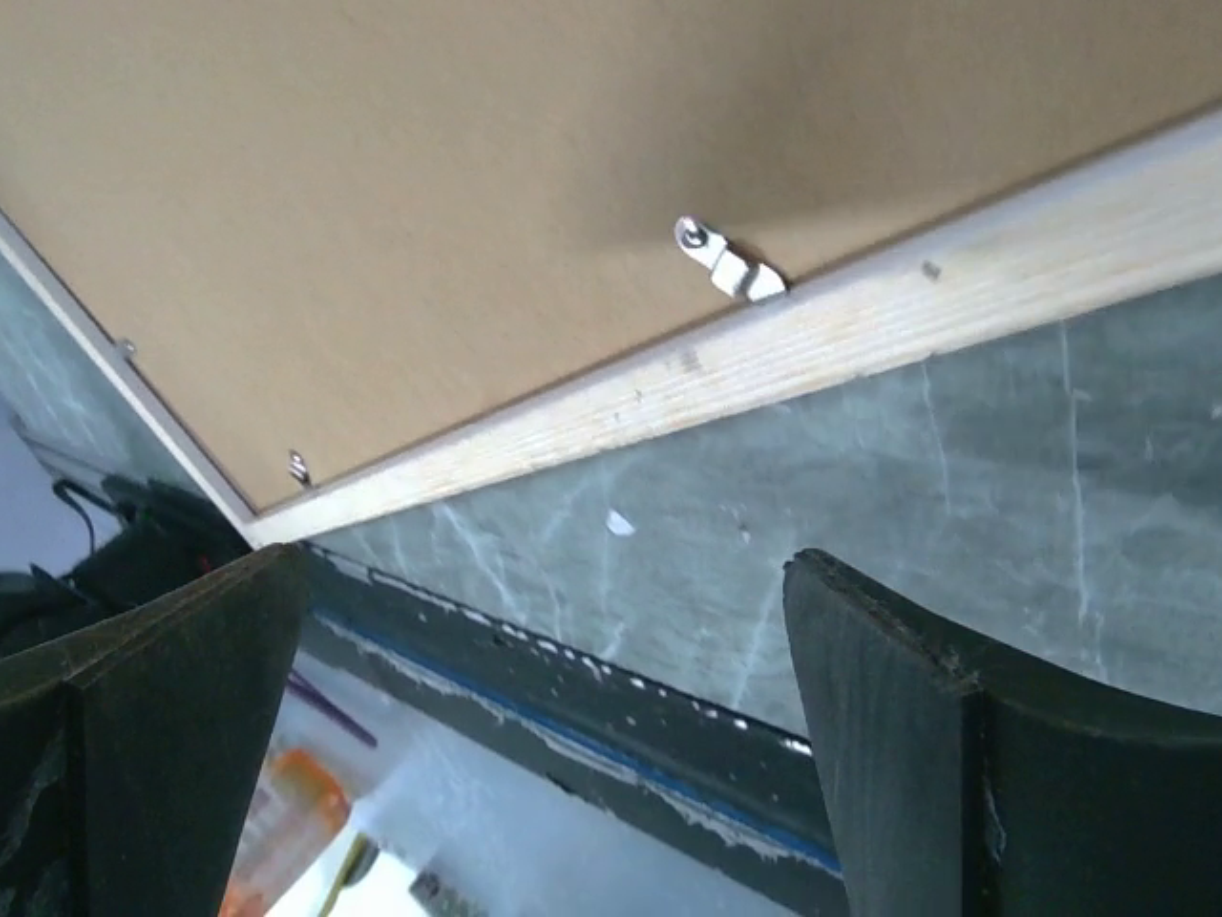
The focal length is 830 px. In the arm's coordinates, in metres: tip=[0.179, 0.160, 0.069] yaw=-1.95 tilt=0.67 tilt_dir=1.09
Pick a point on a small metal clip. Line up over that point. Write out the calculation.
Small metal clip: pixel (743, 276)
Where the gripper would land: (712, 391)
Error right in the picture ≈ 0.003 m
Error up in the picture ≈ 0.030 m
Picture right, in the arm's axes = (cos(yaw), sin(yaw)) = (cos(-1.95), sin(-1.95)) = (-0.370, -0.929)
Picture up, in the arm's axes = (-sin(yaw), cos(yaw)) = (0.929, -0.370)
Move = error right × picture right + error up × picture up = 0.003 × (-0.370, -0.929) + 0.030 × (0.929, -0.370) = (0.027, -0.014) m
Goal = tip + move = (0.179, 0.160) + (0.027, -0.014) = (0.206, 0.146) m
Length of the move = √(0.027² + (-0.014)²) = 0.030 m
Lined up before the move (within 0.02 m)? 0.030 ≥ 0.02, so no
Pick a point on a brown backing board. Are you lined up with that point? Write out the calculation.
Brown backing board: pixel (350, 195)
Where the gripper would land: (712, 391)
Error right in the picture ≈ -0.110 m
Error up in the picture ≈ 0.011 m
Picture right, in the arm's axes = (cos(yaw), sin(yaw)) = (cos(-1.95), sin(-1.95)) = (-0.370, -0.929)
Picture up, in the arm's axes = (-sin(yaw), cos(yaw)) = (0.929, -0.370)
Move = error right × picture right + error up × picture up = -0.110 × (-0.370, -0.929) + 0.011 × (0.929, -0.370) = (0.051, 0.098) m
Goal = tip + move = (0.179, 0.160) + (0.051, 0.098) = (0.230, 0.258) m
Length of the move = √(0.051² + 0.098²) = 0.110 m
Lined up (within 0.02 m)? 0.110 ≥ 0.02, so no
